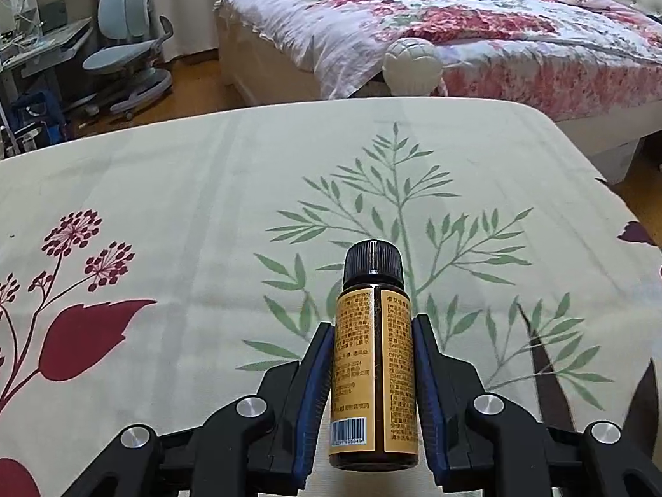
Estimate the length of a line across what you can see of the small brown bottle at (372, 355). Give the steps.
True size ~ 2.1 cm
Edge pixels: (334, 355), (413, 355)
Size in the image = 413 - 334 = 79 px
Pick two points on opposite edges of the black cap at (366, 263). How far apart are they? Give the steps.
True size ~ 1.8 cm
Edge pixels: (345, 263), (401, 264)
Size in the image = sqrt((401 - 345)**2 + (264 - 263)**2) = 56 px
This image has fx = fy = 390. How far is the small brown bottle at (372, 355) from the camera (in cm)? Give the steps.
Depth = focal length * true size / size in the image = 390 * 2.1 / 79 = 10.4 cm
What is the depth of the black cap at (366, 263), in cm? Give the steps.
Depth = focal length * true size / size in the image = 390 * 1.8 / 56 = 12.5 cm
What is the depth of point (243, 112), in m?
0.36
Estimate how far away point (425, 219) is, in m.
0.25
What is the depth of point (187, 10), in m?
2.14
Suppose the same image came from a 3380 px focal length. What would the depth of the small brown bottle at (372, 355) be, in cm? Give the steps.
Depth = focal length * true size / size in the image = 3380 * 2.1 / 79 = 89.8 cm
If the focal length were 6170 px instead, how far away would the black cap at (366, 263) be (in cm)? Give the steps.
Depth = focal length * true size / size in the image = 6170 * 1.8 / 56 = 198.3 cm
